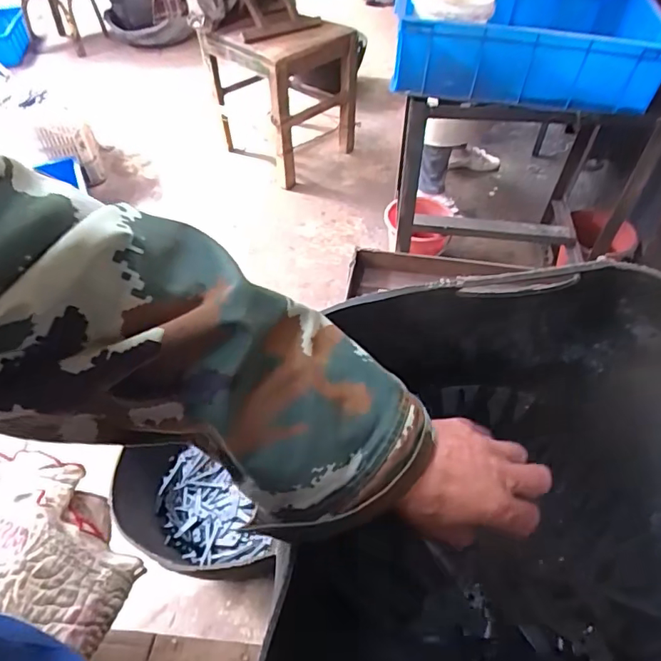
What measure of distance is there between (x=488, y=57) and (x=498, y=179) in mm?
1192

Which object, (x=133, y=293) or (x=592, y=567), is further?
(x=592, y=567)

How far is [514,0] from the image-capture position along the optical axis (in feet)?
3.519

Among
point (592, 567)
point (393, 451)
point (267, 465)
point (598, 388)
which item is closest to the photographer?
point (267, 465)

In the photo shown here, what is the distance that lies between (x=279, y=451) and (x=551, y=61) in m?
0.938

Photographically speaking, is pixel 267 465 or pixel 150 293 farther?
pixel 267 465

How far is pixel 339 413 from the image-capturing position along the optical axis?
307 millimetres

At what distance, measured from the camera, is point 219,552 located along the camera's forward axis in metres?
1.040

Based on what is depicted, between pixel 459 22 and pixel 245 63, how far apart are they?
1.154 m

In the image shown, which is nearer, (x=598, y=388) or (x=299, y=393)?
(x=299, y=393)

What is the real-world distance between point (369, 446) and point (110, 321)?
166mm

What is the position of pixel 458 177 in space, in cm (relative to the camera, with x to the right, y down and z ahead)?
(50.0, -60.0, 199.8)

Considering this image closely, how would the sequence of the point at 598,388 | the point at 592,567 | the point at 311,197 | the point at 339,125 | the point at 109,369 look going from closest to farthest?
the point at 109,369 → the point at 592,567 → the point at 598,388 → the point at 311,197 → the point at 339,125

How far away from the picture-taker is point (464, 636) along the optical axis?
1.315ft

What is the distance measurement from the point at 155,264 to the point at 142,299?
18 mm

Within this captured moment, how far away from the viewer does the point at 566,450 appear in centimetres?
49.6

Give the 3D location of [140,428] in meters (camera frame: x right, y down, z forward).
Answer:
(-0.114, 0.059, 0.315)

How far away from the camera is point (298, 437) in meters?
0.298

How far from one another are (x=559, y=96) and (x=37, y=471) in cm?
102.8

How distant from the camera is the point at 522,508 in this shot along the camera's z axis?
1.246 ft

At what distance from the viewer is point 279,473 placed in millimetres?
299

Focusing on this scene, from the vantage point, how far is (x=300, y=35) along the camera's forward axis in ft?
5.895

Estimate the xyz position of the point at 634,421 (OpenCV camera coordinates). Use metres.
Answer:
(0.281, 0.083, 0.472)
